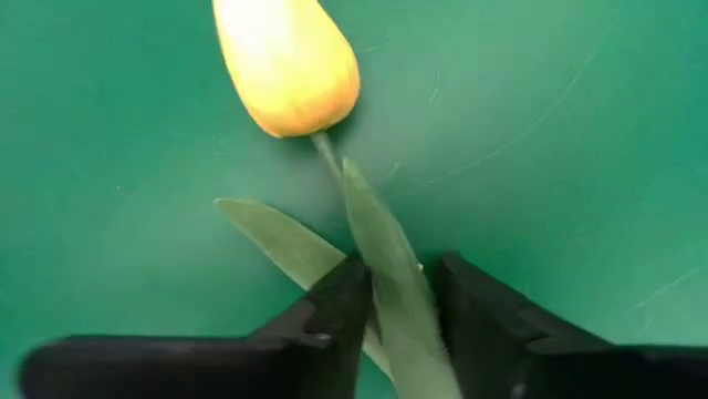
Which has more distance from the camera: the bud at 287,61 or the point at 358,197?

The point at 358,197 is the more distant one.

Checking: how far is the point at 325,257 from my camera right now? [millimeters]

That's 98 mm.

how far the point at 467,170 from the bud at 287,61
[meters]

0.060 m or so.

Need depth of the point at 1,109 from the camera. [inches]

The point at 1,109 sits about 4.2 in away.

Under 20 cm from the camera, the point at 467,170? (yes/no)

Yes.

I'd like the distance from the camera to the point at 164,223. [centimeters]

Depth: 10.6 cm.

